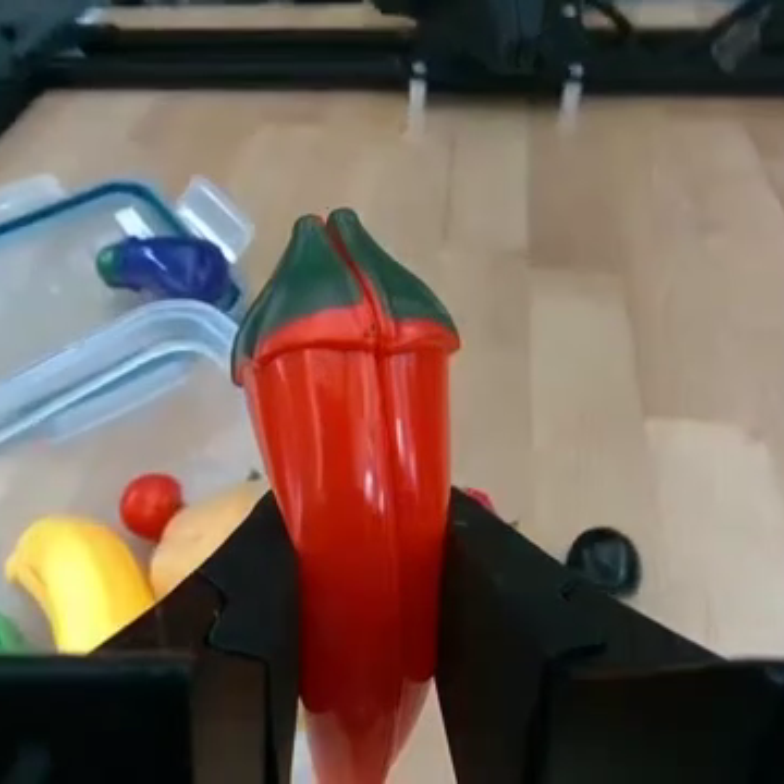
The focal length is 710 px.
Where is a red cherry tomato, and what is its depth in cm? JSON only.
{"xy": [151, 501], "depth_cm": 26.8}
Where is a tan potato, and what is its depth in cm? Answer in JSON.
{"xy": [203, 523], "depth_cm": 24.3}
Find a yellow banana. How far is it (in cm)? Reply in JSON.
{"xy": [72, 567], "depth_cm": 24.0}
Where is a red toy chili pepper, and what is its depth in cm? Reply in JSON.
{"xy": [349, 336], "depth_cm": 8.4}
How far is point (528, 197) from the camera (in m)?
0.423
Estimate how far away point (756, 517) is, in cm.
26.8
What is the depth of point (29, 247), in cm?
41.7
